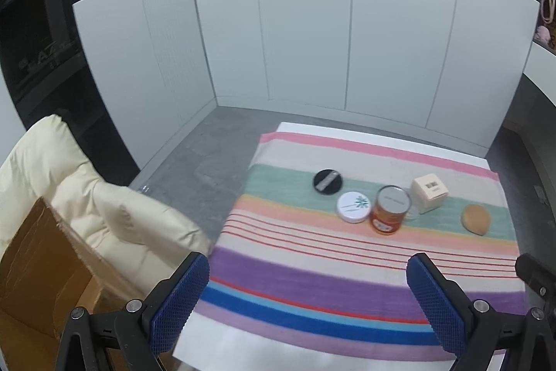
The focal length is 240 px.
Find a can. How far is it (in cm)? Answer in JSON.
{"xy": [391, 204], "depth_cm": 33.7}
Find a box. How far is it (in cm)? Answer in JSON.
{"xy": [430, 192], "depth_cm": 36.7}
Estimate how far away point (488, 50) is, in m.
0.729
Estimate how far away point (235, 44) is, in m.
1.152
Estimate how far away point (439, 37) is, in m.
0.802
